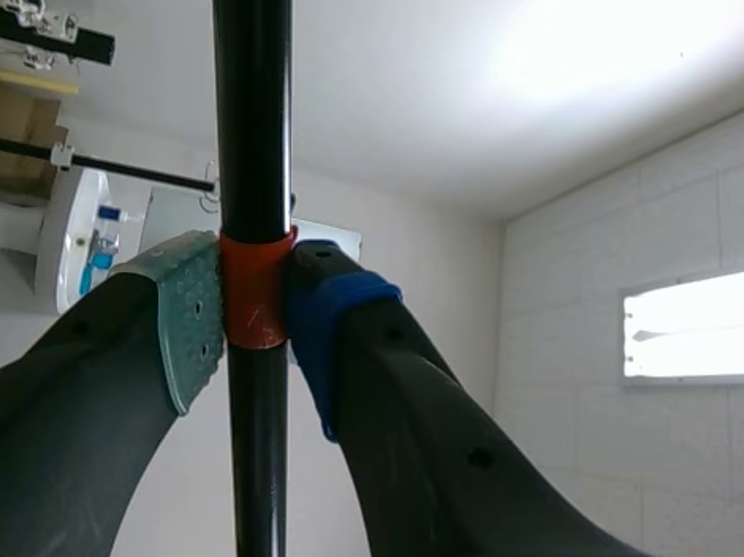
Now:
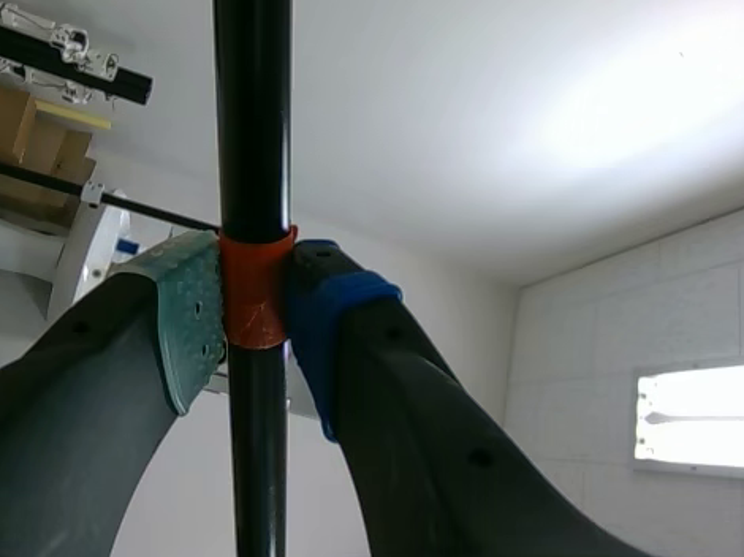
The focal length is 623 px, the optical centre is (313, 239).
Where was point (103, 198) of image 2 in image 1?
[74, 160]
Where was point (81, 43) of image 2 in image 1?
[37, 5]
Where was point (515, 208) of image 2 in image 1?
[494, 141]
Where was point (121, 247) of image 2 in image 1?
[102, 214]
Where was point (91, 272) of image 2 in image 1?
[74, 241]
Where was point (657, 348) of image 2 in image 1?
[641, 268]
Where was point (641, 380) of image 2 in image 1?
[627, 300]
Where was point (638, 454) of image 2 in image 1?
[627, 372]
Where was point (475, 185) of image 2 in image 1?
[452, 121]
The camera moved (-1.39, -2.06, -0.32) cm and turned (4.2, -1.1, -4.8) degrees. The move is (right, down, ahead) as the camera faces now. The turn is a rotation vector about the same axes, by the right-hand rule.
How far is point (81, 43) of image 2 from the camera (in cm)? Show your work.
Same point in image 1: (37, 5)
Lens distortion: small
With the camera's turn undone = (37, 5) rotated by (-4.2, 1.1, 4.8) degrees = (76, 37)
Shift in y = 37 - 43 = -6 px, too small to triangulate
Depth by eye ≈ 156.6 cm
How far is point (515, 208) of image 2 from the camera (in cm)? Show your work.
Same point in image 1: (494, 141)
Lens distortion: small
With the camera's turn undone = (494, 141) rotated by (-4.2, 1.1, 4.8) degrees = (511, 203)
Shift in y = 203 - 208 = -5 px, too small to triangulate
Depth by eye ≈ 225.4 cm
